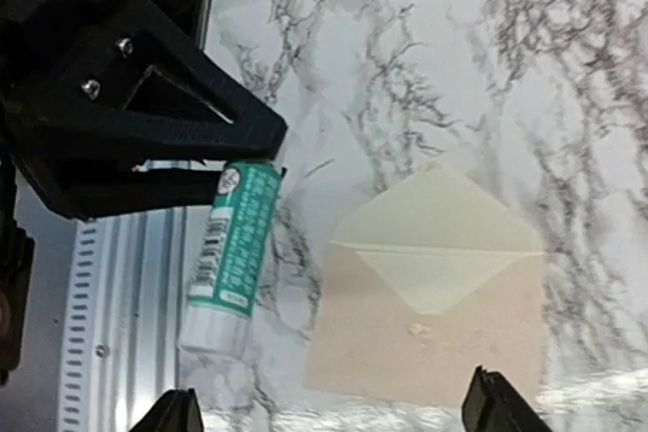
Q1. If a flashlight at the envelope at (419, 353) were aimed straight at the slotted metal rail at (114, 310), which way across the photo would its beam point, right or left?
A1. left

Q2. Relative to the envelope at (419, 353), does the gripper go away from or toward it when sliding slightly left in the camera's view?
A2. away from

Q3. Without any mirroring error, which side of the gripper does the slotted metal rail at (114, 310) show up on in the camera image, right or left?
A3. left

